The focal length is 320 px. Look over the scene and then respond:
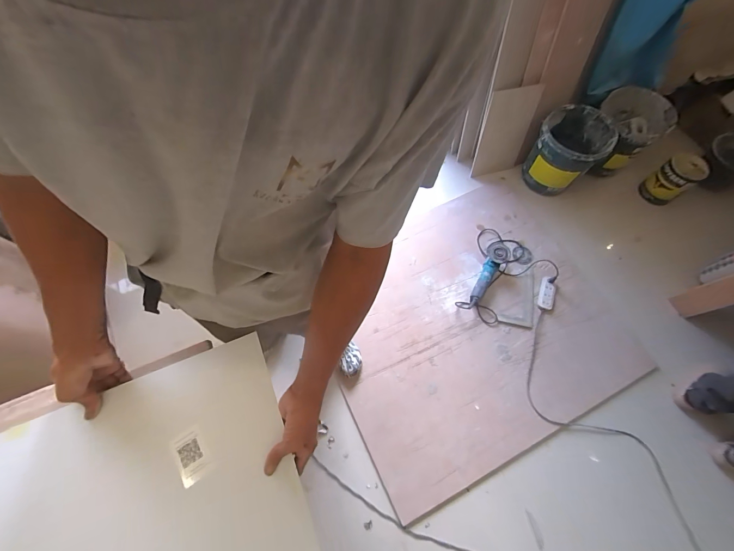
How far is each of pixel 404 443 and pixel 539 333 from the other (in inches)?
28.26

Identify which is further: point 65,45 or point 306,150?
point 306,150

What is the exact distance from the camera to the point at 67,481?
48.2cm

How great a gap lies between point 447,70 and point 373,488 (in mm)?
1309

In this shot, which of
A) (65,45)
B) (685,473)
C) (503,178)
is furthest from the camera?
(503,178)

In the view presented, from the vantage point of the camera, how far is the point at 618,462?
3.901ft

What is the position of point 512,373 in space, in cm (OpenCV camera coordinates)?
(58.7, 39.4, 127.4)

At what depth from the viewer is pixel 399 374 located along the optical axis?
1298mm

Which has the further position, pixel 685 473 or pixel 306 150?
pixel 685 473

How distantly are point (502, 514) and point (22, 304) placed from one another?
178.5cm

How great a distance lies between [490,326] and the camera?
136.9 centimetres

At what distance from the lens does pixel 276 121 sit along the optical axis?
0.208 metres

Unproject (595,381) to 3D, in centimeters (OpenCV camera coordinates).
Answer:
(94.5, 43.7, 130.4)

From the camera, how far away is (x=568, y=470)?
1.184 metres

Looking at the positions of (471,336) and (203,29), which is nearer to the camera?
(203,29)

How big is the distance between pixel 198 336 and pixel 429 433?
106.3 centimetres

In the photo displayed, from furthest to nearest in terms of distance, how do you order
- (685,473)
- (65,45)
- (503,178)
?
(503,178), (685,473), (65,45)

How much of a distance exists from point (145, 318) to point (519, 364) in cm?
154.2

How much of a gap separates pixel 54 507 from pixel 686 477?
181.0 centimetres

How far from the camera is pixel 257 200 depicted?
0.953ft

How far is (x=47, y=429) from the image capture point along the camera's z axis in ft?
1.628

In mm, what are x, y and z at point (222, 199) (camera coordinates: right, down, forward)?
(-108, -58, 238)

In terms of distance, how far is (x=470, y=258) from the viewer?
1.478 meters
